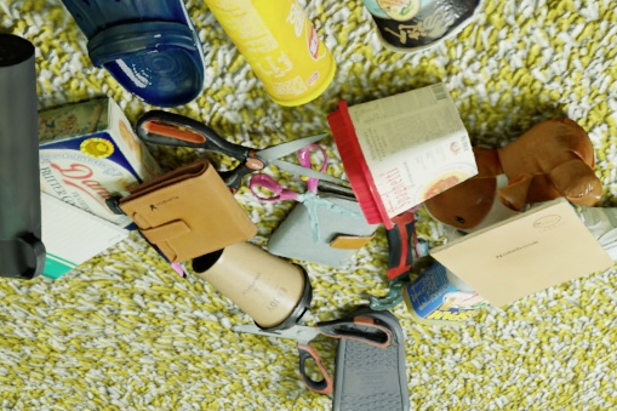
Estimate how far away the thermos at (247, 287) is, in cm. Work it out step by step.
Opposite edges: (214, 251), (298, 322)
Real size across the line of sight ≈ 13.1 cm
Apparent size = √((298 - 214)² + (322 - 251)²) = 110 px
Focal length ≈ 1110 px
Distance from the camera = focal length × real size / apparent size = 1110 × 13.1 / 110 = 132.2 cm
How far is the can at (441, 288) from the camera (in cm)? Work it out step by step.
Opposite edges: (414, 279), (464, 321)
Real size across the line of sight ≈ 8.2 cm
Apparent size = √((464 - 414)² + (321 - 279)²) = 65 px
Distance from the camera = focal length × real size / apparent size = 1110 × 8.2 / 65 = 140.0 cm
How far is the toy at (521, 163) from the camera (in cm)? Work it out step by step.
Opposite edges: (425, 204), (594, 169)
Real size across the line of sight ≈ 18.3 cm
Apparent size = √((594 - 425)² + (204 - 169)²) = 173 px
Distance from the camera = focal length × real size / apparent size = 1110 × 18.3 / 173 = 117.4 cm
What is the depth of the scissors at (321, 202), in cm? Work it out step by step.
Opposite edges: (259, 152), (367, 244)
Real size across the line of sight ≈ 15.6 cm
Apparent size = √((367 - 259)² + (244 - 152)²) = 142 px
Distance from the camera = focal length × real size / apparent size = 1110 × 15.6 / 142 = 121.9 cm
